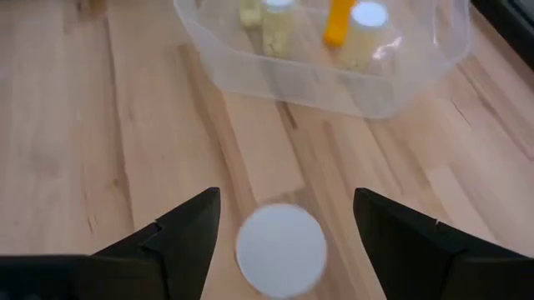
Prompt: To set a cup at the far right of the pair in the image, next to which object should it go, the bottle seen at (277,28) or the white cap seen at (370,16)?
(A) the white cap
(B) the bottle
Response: (A)

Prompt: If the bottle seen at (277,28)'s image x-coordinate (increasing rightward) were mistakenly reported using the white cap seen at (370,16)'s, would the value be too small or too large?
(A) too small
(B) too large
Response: (B)

